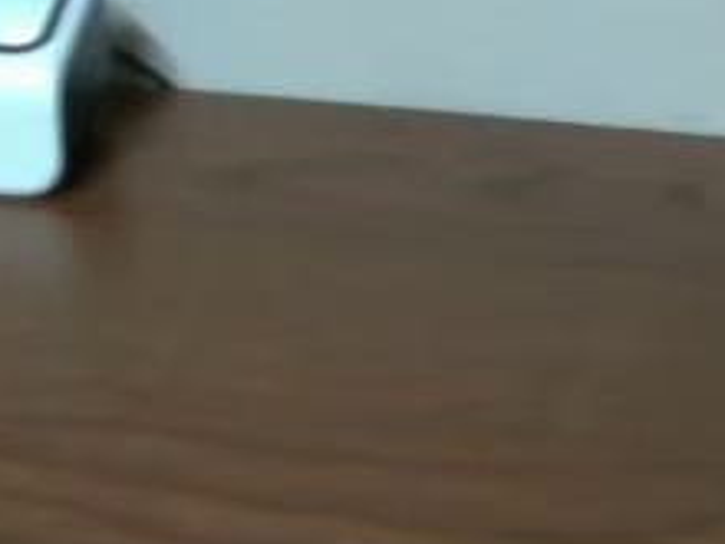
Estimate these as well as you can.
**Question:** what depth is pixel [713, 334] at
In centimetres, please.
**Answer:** Its depth is about 42.8 centimetres.

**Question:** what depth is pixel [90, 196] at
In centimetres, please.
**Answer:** Its depth is about 51.7 centimetres.

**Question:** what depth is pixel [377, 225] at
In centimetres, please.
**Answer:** Its depth is about 50.2 centimetres.

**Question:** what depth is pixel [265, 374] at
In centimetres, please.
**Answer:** Its depth is about 40.3 centimetres.

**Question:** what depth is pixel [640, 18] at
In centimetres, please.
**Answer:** Its depth is about 55.9 centimetres.

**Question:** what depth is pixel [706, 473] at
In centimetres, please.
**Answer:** Its depth is about 35.8 centimetres.

